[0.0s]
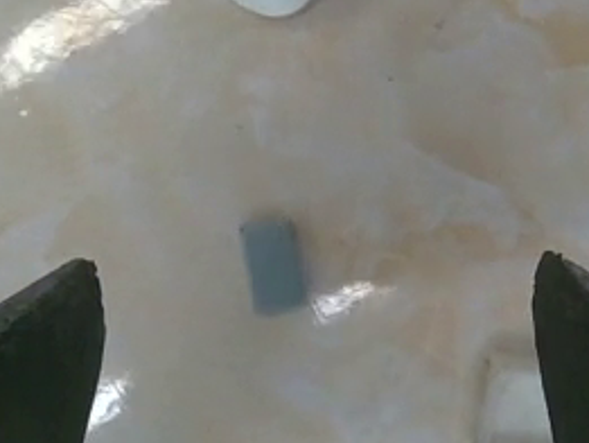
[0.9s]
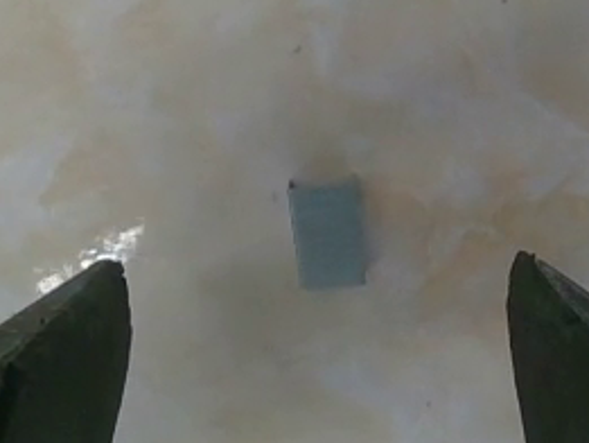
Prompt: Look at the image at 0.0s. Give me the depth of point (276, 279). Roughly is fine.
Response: The camera is 0.23 m from point (276, 279).

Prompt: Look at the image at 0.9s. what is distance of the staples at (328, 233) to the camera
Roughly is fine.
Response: I'd estimate 0.18 m.

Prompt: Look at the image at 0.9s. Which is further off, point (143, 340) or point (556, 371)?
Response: Probably point (143, 340).

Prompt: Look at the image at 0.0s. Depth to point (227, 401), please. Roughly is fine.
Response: It's roughly 0.24 m from the lens.

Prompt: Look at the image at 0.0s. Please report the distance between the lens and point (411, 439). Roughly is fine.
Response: 0.24 m.

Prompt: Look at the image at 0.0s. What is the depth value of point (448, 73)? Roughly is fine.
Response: 0.22 m.

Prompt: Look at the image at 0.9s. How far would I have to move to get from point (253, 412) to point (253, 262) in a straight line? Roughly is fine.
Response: That's roughly 0.03 m.

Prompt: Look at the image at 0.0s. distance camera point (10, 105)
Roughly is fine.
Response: Estimated at 0.22 m.

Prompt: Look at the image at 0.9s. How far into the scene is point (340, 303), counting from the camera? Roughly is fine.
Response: 0.18 m from the camera.

